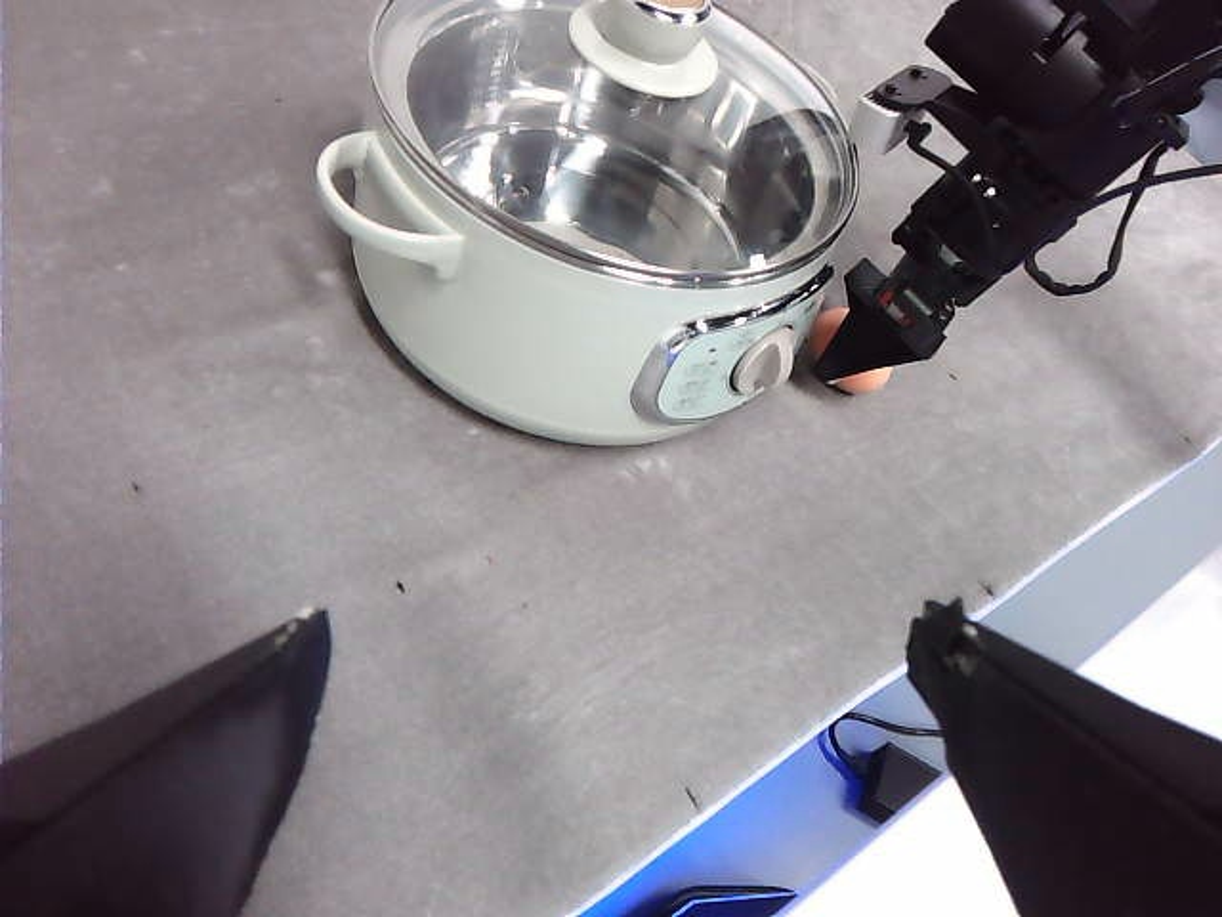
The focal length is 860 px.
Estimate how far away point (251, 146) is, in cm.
53.8
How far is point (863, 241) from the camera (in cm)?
64.1
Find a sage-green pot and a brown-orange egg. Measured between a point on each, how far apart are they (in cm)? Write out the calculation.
Sage-green pot: pixel (575, 287), depth ≈ 35.8 cm
Brown-orange egg: pixel (862, 381), depth ≈ 52.7 cm
Gap in the image plane ≈ 16.6 cm
Depth gap = 52.7 - 35.8 = 16.9 cm
Total distance = √(gap in the image plane² + depth gap²) = √(16.6² + 16.9²) = 23.7 cm
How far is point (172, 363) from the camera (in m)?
0.43
